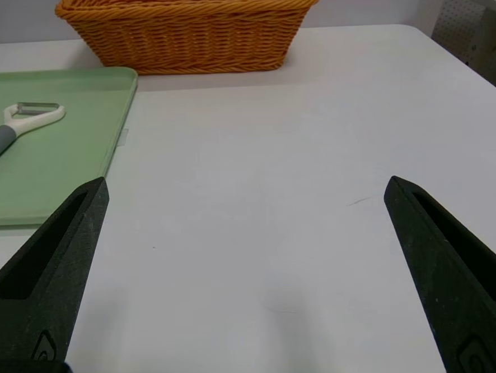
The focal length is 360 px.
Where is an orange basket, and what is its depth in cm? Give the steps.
Position in the image: (159, 37)
Endpoints: (82, 37), (293, 37)
Span in pixels = 293 - 82 = 211 px
Actual span ≈ 23.7 cm
Depth = focal length · actual span / span in pixels = 360 · 23.7 / 211 = 40.4 cm
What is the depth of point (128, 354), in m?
0.192
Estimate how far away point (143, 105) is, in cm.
39.1
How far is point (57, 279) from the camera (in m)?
0.080
